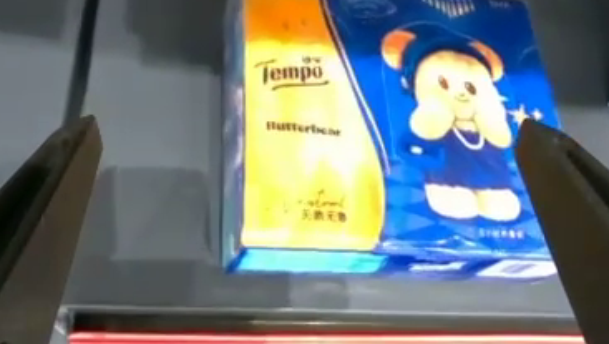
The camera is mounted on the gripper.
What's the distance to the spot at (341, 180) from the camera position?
The depth is 22.5 centimeters.
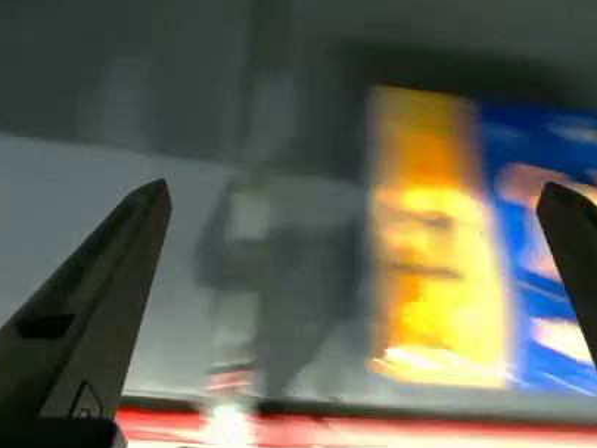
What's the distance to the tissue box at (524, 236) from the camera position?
The depth is 23.5 centimeters.
